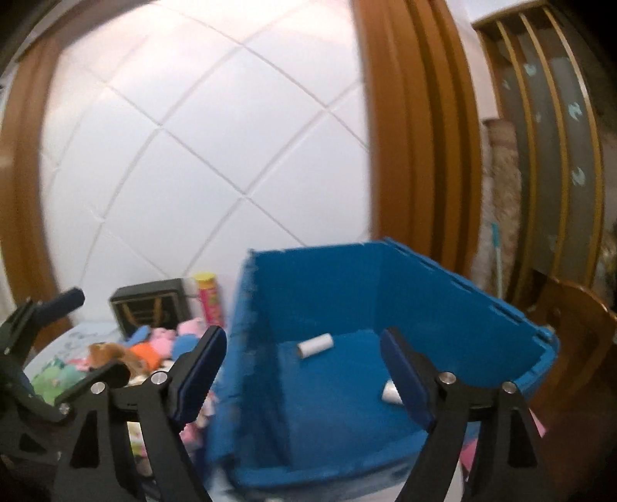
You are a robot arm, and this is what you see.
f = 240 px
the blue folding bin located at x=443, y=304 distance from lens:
42.0 cm
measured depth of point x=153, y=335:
59.0 cm
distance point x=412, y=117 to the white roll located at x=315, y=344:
79.0 cm
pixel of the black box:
x=148, y=309
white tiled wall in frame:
yes
